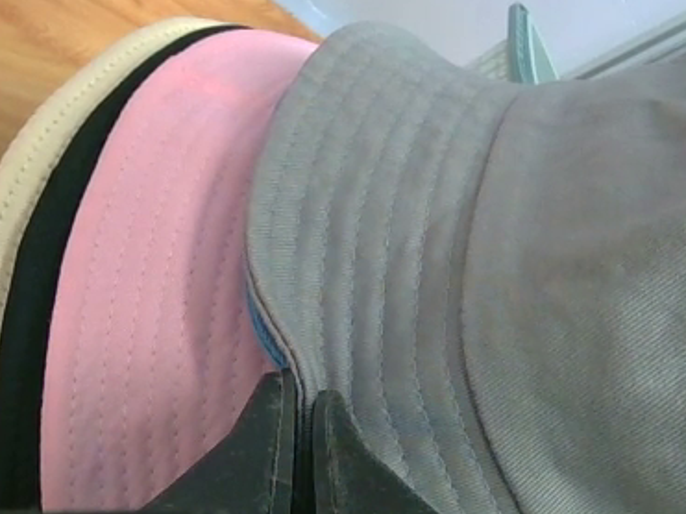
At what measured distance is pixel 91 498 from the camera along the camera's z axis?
0.480ft

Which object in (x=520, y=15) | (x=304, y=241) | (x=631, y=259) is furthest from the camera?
(x=520, y=15)

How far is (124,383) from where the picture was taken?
154mm

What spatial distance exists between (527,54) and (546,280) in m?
0.37

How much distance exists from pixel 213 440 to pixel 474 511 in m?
0.06

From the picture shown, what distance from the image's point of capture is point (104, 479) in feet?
0.48

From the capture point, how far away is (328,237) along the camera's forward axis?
0.535ft

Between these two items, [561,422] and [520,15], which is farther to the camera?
[520,15]

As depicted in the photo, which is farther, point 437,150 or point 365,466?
point 437,150

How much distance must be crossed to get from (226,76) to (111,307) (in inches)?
2.92

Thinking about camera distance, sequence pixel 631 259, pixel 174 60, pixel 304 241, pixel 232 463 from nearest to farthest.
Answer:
pixel 232 463 → pixel 631 259 → pixel 304 241 → pixel 174 60

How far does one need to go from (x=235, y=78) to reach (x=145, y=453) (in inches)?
4.06

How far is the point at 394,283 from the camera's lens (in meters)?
0.16

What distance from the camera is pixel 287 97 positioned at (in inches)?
6.90

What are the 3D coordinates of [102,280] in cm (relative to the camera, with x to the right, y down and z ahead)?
(-5.4, 0.5, 16.0)

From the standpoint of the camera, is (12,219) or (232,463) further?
(12,219)

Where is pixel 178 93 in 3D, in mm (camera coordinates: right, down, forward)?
(-42, -42, 186)

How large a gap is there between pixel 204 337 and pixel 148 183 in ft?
0.13

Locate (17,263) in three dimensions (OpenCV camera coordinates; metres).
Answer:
(-0.075, 0.001, 0.162)

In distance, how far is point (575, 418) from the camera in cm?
13.9

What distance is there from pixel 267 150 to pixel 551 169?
0.211ft

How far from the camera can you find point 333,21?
710 millimetres

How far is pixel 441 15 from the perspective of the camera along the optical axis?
29.53 inches
